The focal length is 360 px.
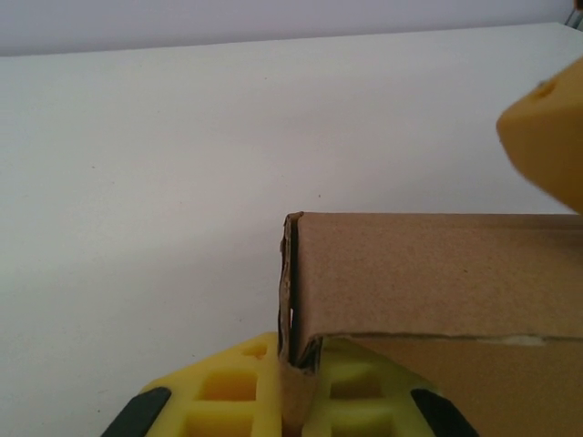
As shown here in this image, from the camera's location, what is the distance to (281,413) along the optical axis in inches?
2.40

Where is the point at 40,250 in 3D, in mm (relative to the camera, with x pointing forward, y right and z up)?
(191, -134, -17)

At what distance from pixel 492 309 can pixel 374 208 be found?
0.16 m

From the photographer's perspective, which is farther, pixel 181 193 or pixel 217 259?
pixel 181 193

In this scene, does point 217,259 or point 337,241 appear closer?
point 337,241

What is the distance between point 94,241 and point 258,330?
0.11m

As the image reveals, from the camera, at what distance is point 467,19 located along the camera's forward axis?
19.82 inches

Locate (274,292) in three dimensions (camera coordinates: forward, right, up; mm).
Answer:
(180, -7, -37)

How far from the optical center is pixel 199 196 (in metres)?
0.23

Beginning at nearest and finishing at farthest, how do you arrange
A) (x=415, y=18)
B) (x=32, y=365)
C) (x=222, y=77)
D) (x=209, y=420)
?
(x=209, y=420) → (x=32, y=365) → (x=222, y=77) → (x=415, y=18)

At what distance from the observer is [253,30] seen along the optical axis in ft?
1.41

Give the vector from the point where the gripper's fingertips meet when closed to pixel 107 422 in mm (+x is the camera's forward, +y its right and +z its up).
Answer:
(42, -71, -43)

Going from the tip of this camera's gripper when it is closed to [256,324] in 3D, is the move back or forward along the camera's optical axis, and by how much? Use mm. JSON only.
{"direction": "forward", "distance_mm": 74}

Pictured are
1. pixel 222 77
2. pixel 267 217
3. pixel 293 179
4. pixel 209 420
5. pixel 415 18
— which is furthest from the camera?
pixel 415 18

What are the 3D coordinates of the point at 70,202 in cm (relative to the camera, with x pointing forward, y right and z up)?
(21.9, -13.4, 1.0)

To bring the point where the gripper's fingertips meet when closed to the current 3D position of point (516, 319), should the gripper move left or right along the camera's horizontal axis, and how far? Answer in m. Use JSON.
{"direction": "right", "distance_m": 0.043}

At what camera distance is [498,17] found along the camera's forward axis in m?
0.52

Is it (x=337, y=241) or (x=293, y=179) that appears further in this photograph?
(x=293, y=179)

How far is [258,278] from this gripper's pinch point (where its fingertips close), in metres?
0.09

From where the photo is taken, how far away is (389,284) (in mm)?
76

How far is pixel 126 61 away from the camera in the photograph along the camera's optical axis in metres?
0.37

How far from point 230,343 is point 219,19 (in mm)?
384

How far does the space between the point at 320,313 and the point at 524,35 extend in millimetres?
613

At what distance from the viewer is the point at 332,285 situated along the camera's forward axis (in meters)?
0.07

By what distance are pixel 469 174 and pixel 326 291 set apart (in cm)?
22.9

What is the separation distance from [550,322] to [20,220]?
0.816 feet

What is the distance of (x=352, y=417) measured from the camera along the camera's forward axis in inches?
2.31
